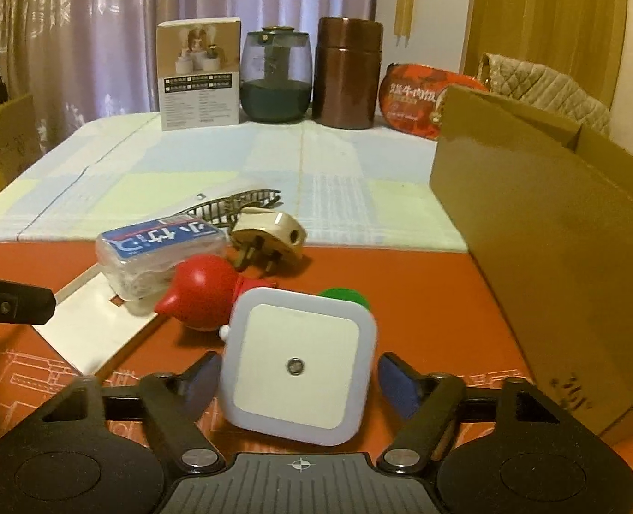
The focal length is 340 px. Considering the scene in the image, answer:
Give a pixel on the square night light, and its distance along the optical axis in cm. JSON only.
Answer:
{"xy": [301, 367], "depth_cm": 12.6}

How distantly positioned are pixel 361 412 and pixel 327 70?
1.767 feet

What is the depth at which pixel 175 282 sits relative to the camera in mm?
184

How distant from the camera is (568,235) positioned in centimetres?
16.2

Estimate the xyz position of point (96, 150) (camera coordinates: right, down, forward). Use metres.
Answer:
(-0.343, -0.173, 0.445)

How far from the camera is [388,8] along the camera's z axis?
95.8 cm

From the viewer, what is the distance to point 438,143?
14.25 inches

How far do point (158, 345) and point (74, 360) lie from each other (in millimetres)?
58

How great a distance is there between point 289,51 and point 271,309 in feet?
1.65

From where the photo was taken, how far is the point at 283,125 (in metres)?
0.55

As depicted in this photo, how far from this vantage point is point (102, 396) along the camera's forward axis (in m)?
0.07

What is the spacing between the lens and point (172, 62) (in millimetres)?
446

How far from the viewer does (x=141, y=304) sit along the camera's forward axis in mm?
214

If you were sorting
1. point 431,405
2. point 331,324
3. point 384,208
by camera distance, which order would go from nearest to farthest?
point 431,405 → point 331,324 → point 384,208

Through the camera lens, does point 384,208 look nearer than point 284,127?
Yes

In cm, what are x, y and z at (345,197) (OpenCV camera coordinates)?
(3.0, -6.3, 35.8)

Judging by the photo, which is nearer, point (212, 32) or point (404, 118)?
point (212, 32)

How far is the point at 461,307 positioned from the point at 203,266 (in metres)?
0.18
